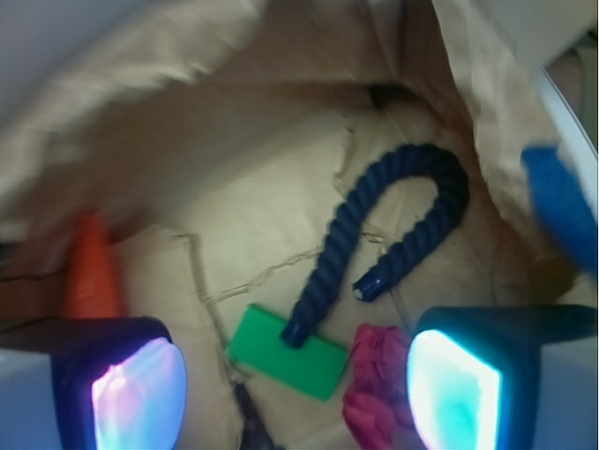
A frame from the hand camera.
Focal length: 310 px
closest between the spot at [499, 282] and the spot at [566, 112]:
spot at [499, 282]
depth reading for the spot at [325, 292] (m):
0.160
depth reading for the green block seen at [289, 354] (m):
0.166
depth to the spot at [58, 291] (m):
0.175
the spot at [320, 124] camera depth (m):
0.195
